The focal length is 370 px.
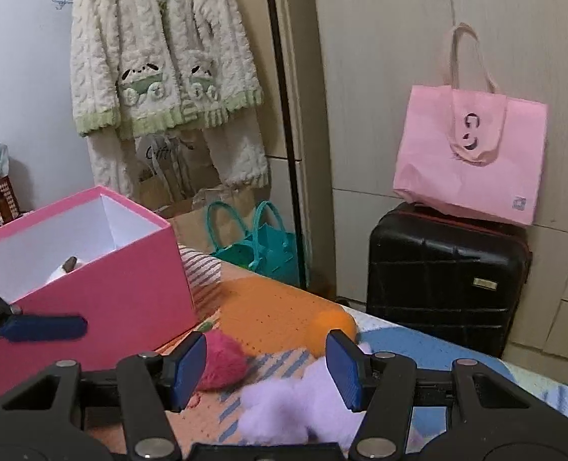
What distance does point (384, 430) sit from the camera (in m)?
0.06

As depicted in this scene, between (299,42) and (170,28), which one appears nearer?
(170,28)

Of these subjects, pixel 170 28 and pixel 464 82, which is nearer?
pixel 464 82

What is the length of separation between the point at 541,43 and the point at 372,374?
0.84 meters

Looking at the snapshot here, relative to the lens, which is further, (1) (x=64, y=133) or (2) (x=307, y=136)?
(1) (x=64, y=133)

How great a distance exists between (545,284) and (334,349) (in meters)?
0.94

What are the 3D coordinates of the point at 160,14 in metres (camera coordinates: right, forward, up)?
(-0.329, 0.873, 0.603)

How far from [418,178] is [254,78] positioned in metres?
0.58

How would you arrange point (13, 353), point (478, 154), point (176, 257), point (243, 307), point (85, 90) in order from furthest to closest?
point (85, 90) → point (478, 154) → point (243, 307) → point (176, 257) → point (13, 353)

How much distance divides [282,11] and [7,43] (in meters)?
1.04

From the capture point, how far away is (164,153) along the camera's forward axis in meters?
1.51

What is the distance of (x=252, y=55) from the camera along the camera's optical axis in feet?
3.63

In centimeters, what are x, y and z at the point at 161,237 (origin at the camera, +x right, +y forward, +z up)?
(-10.0, 29.7, -0.5)

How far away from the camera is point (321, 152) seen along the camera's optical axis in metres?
1.25

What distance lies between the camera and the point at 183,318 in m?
0.34

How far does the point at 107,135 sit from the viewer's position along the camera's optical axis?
0.92 meters

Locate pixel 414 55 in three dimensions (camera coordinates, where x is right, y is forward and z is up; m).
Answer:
(0.304, 0.769, 0.409)

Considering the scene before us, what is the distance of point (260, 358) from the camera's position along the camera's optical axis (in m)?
0.30

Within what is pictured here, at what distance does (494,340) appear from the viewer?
0.69 meters

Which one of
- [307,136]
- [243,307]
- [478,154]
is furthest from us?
[307,136]

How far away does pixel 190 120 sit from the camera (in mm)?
996

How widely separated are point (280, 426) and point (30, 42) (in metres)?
1.57

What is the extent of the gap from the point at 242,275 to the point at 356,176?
654mm
